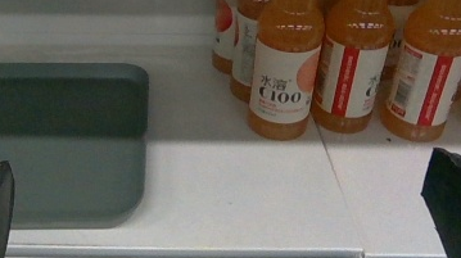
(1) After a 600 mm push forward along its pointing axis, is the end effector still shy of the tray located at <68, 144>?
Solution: No.
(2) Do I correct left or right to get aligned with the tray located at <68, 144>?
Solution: Confirmed: left.
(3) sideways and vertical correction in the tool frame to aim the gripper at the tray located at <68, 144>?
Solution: It's 115 mm to the left and 258 mm down in the gripper's frame.
